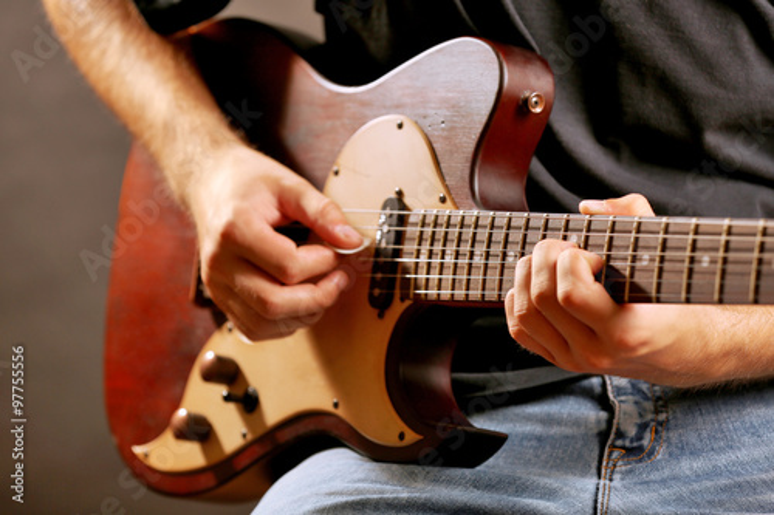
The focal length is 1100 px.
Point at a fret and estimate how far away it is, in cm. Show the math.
Position in the image: (443, 255)
Opposite edges: (445, 294), (446, 211)
Size in pixels = sqrt((446 - 445)^2 + (294 - 211)^2) = 83 px
Physical size ≈ 5.2 cm
Distance from the camera = focal length * physical size / size in pixels = 1100 * 5.2 / 83 = 68.9 cm
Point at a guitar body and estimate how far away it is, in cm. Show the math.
Position in the image: (356, 341)
Opposite edges: (171, 494), (468, 39)
Size in pixels = sqrt((468 - 171)^2 + (494 - 39)^2) = 543 px
Physical size ≈ 38.9 cm
Distance from the camera = focal length * physical size / size in pixels = 1100 * 38.9 / 543 = 78.8 cm
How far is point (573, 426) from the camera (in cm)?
72.9
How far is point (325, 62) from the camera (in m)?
0.895
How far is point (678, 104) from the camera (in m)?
0.745
